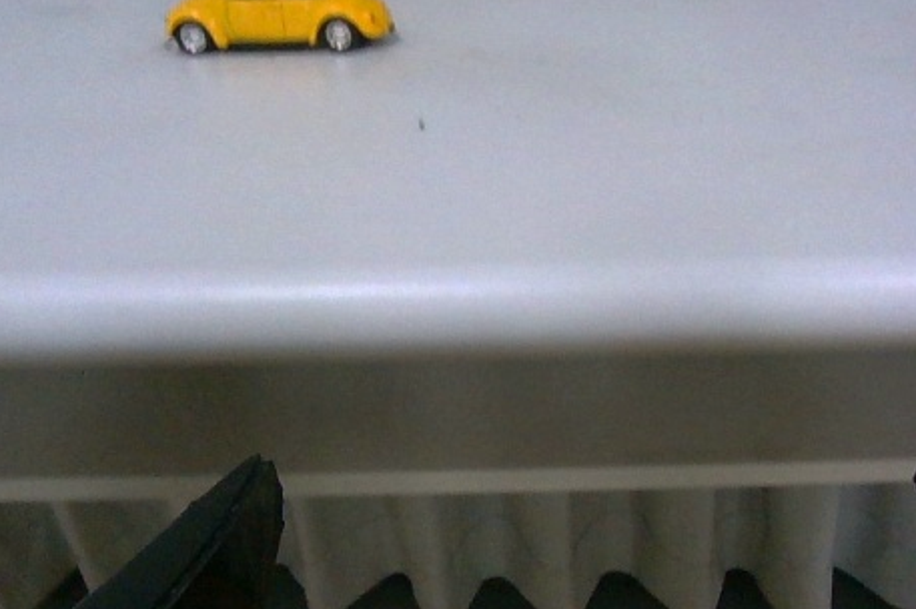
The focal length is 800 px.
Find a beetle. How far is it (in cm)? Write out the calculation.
Pixel: (281, 5)
Edges: (177, 4), (381, 2)
Apparent size = sqrt((381 - 177)**2 + (4 - 2)**2) = 204 px
True size ~ 11.0 cm
Depth = focal length * true size / apparent size = 800 * 11.0 / 204 = 43.1 cm
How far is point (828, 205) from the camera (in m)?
0.28
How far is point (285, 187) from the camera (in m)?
0.30
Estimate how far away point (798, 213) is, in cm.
27.6
